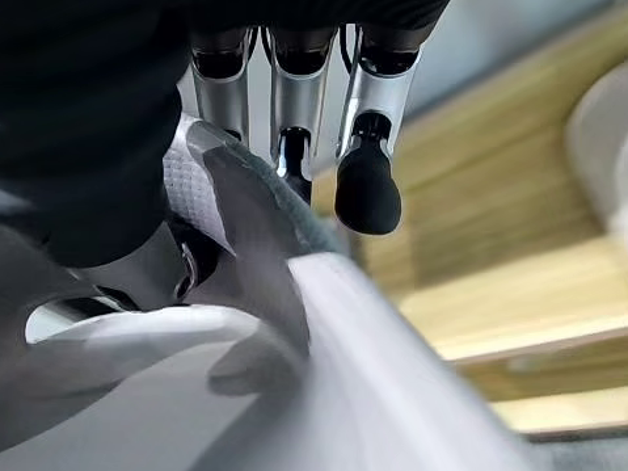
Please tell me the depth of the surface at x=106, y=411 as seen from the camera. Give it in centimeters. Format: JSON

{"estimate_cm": 9.2}

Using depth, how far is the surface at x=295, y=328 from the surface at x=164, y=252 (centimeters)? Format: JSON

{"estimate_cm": 3.8}

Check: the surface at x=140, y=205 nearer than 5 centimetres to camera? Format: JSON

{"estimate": false}

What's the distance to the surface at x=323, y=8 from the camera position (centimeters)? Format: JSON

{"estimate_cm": 7.3}

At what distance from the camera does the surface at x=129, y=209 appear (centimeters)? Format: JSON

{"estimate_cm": 7.7}

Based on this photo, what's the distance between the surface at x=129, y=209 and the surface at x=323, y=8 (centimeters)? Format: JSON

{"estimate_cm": 5.1}

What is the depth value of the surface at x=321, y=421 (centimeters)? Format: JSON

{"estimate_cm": 7.0}

